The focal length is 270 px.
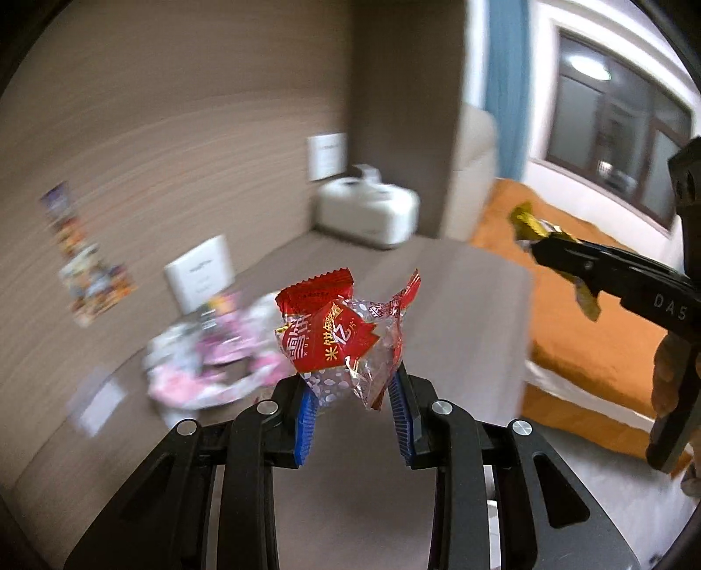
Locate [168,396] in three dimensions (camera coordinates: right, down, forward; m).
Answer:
(-0.164, 0.095, 0.188)

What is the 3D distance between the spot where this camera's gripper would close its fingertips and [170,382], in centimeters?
19.8

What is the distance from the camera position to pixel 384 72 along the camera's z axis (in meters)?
0.379

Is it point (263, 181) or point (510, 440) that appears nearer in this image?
point (510, 440)

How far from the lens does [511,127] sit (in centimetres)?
164.7

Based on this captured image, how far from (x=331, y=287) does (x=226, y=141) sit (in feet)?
0.981

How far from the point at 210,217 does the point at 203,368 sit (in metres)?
0.199

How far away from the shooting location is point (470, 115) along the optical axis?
2.524 ft

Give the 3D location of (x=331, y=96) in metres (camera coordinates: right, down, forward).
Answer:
(-0.035, -0.360, 0.405)

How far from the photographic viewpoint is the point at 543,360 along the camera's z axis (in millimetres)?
698

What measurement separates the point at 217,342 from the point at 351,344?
0.740ft

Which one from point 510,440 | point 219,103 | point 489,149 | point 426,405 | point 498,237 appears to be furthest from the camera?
point 489,149

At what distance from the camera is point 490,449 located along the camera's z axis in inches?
2.54

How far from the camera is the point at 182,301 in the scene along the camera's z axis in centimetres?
32.7

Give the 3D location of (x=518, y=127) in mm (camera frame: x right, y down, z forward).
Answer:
(1401, -1360, 1623)

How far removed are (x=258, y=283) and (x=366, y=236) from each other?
0.208 meters

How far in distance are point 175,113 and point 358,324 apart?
1.024ft

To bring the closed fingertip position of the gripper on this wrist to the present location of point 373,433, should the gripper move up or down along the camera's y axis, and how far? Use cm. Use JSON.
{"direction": "down", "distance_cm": 10.3}

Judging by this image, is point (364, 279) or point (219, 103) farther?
point (364, 279)

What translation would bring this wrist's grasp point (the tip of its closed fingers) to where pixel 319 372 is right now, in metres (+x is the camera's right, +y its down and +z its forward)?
(-0.011, -0.004, -0.032)

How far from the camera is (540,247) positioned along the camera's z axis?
130mm

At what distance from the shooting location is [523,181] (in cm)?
188.2

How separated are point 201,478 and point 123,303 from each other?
1.005ft

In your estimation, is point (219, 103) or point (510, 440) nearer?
point (510, 440)

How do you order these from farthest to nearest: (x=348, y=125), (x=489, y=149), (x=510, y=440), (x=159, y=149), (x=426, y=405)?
(x=489, y=149), (x=348, y=125), (x=159, y=149), (x=426, y=405), (x=510, y=440)

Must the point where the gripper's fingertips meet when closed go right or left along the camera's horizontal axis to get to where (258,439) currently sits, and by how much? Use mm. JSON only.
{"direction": "left", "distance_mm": 26}

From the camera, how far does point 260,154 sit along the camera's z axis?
13.77 inches
